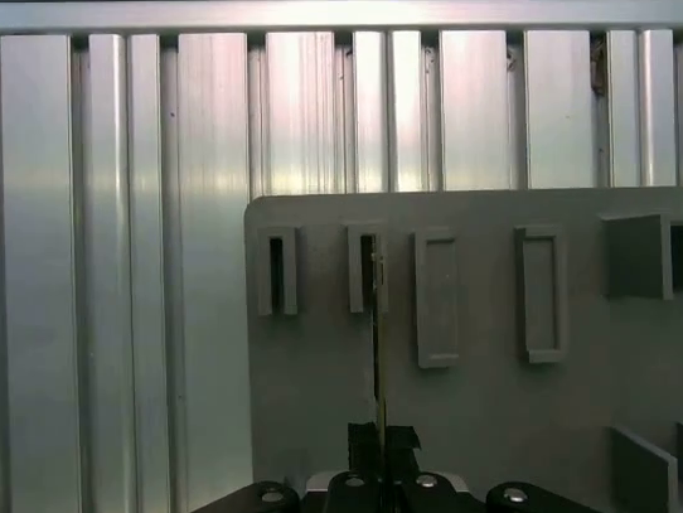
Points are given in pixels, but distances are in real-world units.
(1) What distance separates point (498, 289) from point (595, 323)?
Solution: Around 4.7 cm.
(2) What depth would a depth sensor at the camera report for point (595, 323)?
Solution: Looks like 22.2 cm.
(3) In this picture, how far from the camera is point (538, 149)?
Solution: Depth: 22.9 cm.
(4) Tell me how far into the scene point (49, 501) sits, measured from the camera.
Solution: 22.5 cm.
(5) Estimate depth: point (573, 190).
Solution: Its depth is about 22.2 cm.
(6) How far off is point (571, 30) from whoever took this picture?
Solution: I'd say 22.8 cm.
